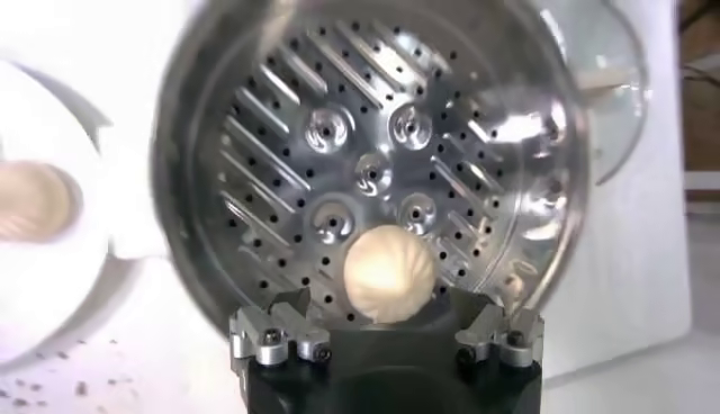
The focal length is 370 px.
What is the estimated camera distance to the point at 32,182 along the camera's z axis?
0.38m

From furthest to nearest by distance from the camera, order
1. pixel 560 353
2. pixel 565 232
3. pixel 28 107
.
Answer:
pixel 560 353 > pixel 28 107 > pixel 565 232

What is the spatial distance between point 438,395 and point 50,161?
0.45 m

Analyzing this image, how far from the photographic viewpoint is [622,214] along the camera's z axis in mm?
569

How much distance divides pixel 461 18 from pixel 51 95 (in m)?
0.40

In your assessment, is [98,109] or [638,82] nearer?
[98,109]

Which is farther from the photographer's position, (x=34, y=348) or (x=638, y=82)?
(x=638, y=82)

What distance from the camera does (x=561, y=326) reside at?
1.811 feet

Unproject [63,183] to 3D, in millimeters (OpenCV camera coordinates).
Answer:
(-316, -26, 383)

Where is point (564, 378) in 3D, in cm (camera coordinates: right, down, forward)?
(28.2, 24.0, 51.5)

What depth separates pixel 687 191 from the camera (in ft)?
3.98

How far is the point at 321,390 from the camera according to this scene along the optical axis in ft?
0.42

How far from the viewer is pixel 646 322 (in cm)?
59.1

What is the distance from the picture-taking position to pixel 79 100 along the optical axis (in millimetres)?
392

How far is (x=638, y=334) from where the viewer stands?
0.58m

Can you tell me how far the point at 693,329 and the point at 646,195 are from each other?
0.22m

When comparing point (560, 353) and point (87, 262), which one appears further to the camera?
point (560, 353)

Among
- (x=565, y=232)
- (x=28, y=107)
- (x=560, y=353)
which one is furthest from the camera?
(x=560, y=353)

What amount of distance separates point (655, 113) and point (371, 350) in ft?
2.15

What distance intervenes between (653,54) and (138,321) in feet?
2.66

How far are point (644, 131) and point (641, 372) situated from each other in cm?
35.8

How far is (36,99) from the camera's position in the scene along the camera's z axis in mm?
365

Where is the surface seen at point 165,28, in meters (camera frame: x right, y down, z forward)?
(-0.223, -0.202, 0.410)
